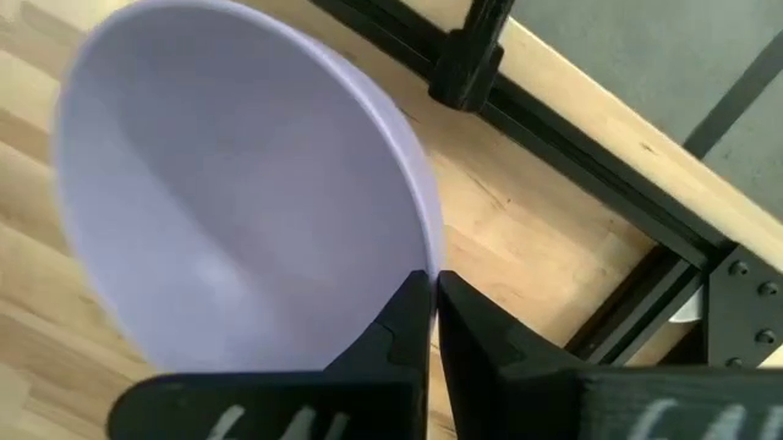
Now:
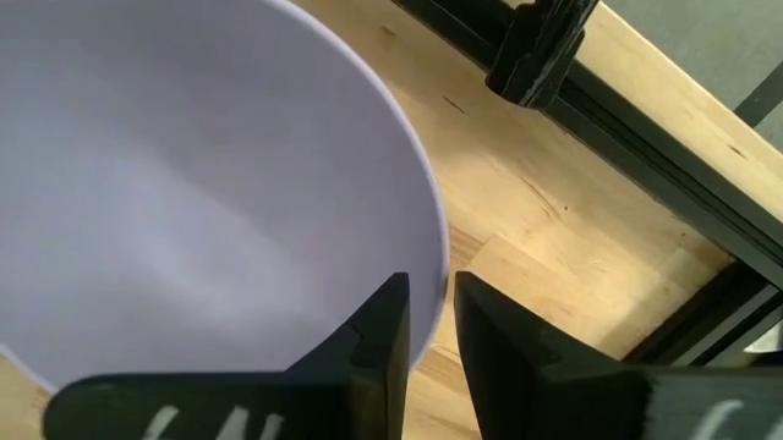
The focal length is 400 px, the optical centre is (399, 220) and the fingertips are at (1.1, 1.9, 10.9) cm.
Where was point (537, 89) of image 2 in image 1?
[468, 95]
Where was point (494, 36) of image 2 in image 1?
[432, 53]
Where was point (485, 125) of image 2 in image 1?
[433, 129]
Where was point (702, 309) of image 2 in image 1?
[633, 285]
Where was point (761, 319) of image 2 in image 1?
[679, 291]
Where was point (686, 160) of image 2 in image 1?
[602, 156]
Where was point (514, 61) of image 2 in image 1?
[447, 72]
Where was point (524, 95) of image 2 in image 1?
[458, 100]
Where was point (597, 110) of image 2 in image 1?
[522, 113]
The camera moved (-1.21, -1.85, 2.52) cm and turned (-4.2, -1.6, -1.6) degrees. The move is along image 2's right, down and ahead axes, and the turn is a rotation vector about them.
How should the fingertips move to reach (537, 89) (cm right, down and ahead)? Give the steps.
Same point in image 1: (468, 95)
Lens distortion: small
With the camera's turn undone = (468, 95) rotated by (4.2, 1.6, 1.6) degrees = (486, 63)
Parallax in x = 486 - 537 = -51 px
Pixels from centre = 486 - 399 = 87 px
Depth = (focal length * move right - pixels from centre * move ahead) / parallax = (400 * (-1.21) - 87 * 2.52) / (-51) = (-484 - 219.24) / (-51) = -703.24 / (-51) = 13.8 cm
Right of the camera = (x - centre x) * depth / focal length = (537 - 399) * 13.8 / 400 = 4.8 cm
Down from the camera = (y - centre y) * depth / focal length = (89 - 220) * 13.8 / 400 = -4.5 cm
Offset = (right, down, depth) - fingertips = (4.8, -4.5, 13.8) - (1.1, 1.9, 10.9) = (3.7, -6.4, 2.9) cm
Would closing now pinch that exact spot? no
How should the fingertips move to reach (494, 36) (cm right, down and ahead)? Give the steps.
Same point in image 1: (432, 53)
Lens distortion: small
With the camera's turn undone = (432, 53) rotated by (4.2, 1.6, 1.6) degrees = (450, 18)
Parallax in x = 450 - 494 = -44 px
Pixels from centre = 450 - 399 = 51 px
Depth = (focal length * move right - pixels from centre * move ahead) / parallax = (400 * (-1.21) - 51 * 2.52) / (-44) = (-484 - 128.52) / (-44) = -612.52 / (-44) = 13.9 cm
Right of the camera = (x - centre x) * depth / focal length = (494 - 399) * 13.9 / 400 = 3.3 cm
Down from the camera = (y - centre y) * depth / focal length = (36 - 220) * 13.9 / 400 = -6.4 cm
Offset = (right, down, depth) - fingertips = (3.3, -6.4, 13.9) - (1.1, 1.9, 10.9) = (2.2, -8.3, 3.0) cm
Would closing now pinch that exact spot? no
